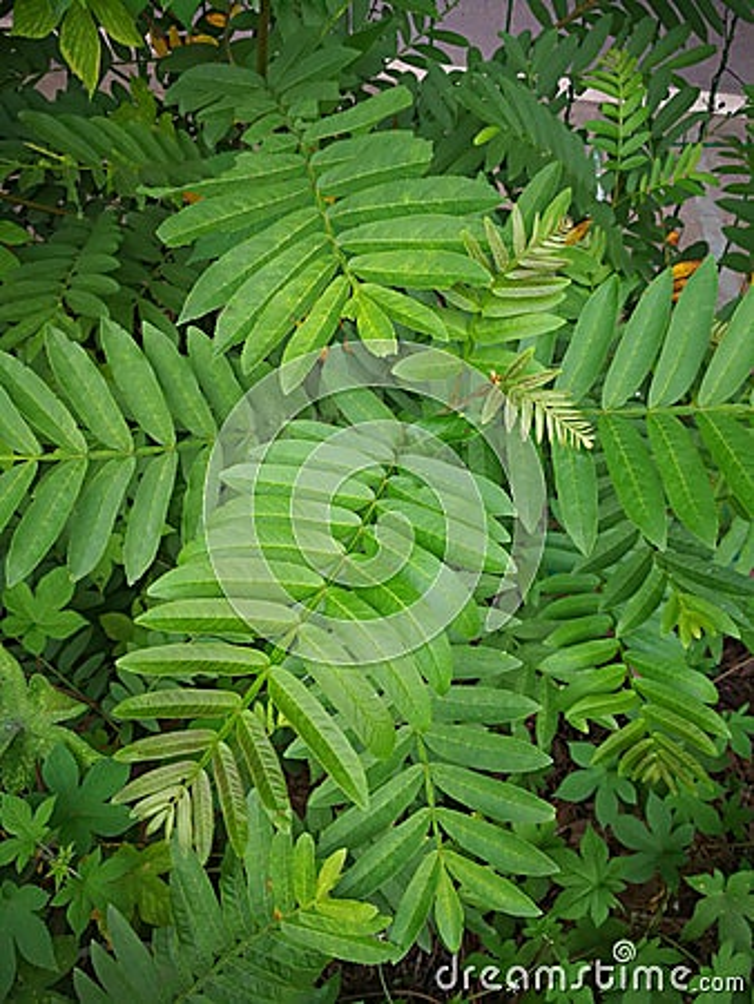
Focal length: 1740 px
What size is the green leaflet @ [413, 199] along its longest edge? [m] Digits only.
0.062
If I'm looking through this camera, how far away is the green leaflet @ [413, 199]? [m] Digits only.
0.642
